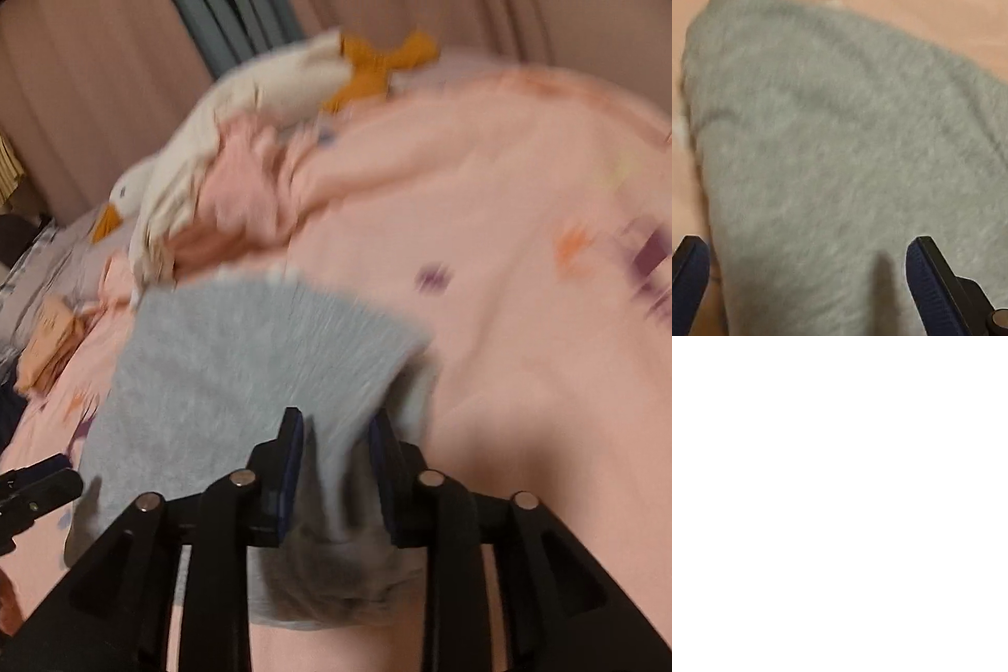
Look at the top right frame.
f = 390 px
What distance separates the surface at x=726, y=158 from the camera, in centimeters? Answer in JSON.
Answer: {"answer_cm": 17.3}
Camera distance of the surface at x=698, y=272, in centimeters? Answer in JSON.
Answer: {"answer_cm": 10.2}
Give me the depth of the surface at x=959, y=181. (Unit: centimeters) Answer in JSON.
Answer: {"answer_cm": 20.7}
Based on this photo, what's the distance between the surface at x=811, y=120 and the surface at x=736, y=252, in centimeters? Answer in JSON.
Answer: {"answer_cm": 7.7}
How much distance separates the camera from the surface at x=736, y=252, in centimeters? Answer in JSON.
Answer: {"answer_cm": 15.0}
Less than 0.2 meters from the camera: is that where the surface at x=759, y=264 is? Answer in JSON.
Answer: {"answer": true}
